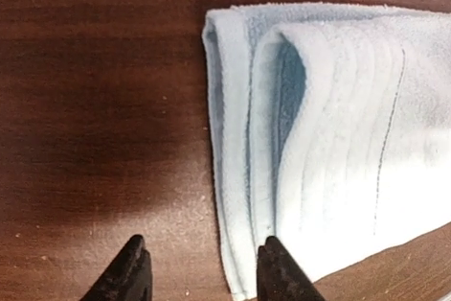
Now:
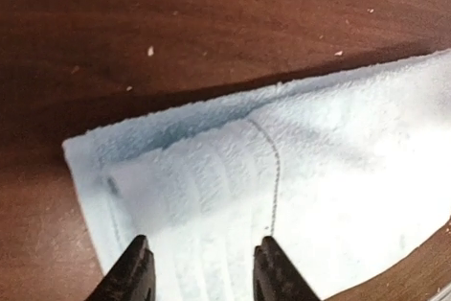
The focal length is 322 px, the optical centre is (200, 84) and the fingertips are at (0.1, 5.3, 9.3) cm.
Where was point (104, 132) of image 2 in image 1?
[251, 9]
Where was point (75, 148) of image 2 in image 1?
[224, 17]
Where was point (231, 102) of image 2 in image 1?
[354, 8]
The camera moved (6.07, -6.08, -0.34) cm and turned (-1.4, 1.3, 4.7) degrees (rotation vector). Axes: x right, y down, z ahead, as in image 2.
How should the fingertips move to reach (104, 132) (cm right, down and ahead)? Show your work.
In image 1: (251, 9)
Lens distortion: small
With the camera's turn undone = (251, 9) rotated by (1.4, -1.3, -4.7) degrees = (237, -3)
Shift in y = -3 - 132 = -135 px
Pixels from centre = -3 - 84 = -87 px
Depth = (focal length × move down - pixels from centre × move ahead) / shift = (322 × (-6.08) - (-87) × (-0.34)) / (-135) = (-1957.76 - 29.58) / (-135) = -1987.34 / (-135) = 14.7 cm
Right of the camera ≈ -4.5 cm
Down from the camera ≈ 2.3 cm
Offset = (right, down, depth) - fingertips = (-4.5, 2.3, 14.7) - (0.1, 5.3, 9.3) = (-4.6, -3.0, 5.4) cm
Between the fingers? no
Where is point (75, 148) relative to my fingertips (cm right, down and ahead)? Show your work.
In image 1: (224, 17)
Lens distortion: large, but it has little effect on this depth
With the camera's turn undone = (224, 17) rotated by (1.4, -1.3, -4.7) degrees = (211, 7)
Shift in y = 7 - 148 = -141 px
Pixels from centre = 7 - 84 = -77 px
Depth = (focal length × move down - pixels from centre × move ahead) / shift = (322 × (-6.08) - (-77) × (-0.34)) / (-141) = (-1957.76 - 26.18) / (-141) = -1983.94 / (-141) = 14.1 cm
Right of the camera ≈ -5.8 cm
Down from the camera ≈ 3.0 cm
Offset = (right, down, depth) - fingertips = (-5.8, 3.0, 14.1) - (0.1, 5.3, 9.3) = (-5.9, -2.3, 4.8) cm
Between the fingers? no
